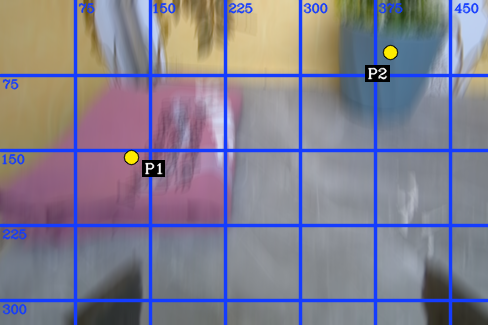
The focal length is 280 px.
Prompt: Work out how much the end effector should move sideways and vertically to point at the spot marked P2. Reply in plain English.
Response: The end effector points straight at the spot marked P2 after shifting 5.2 inches right and 0.3 inches up.

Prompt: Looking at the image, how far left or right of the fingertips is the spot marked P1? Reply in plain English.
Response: The sideways correction needed to align the end effector with the spot marked P1 is 5.9 inches left.

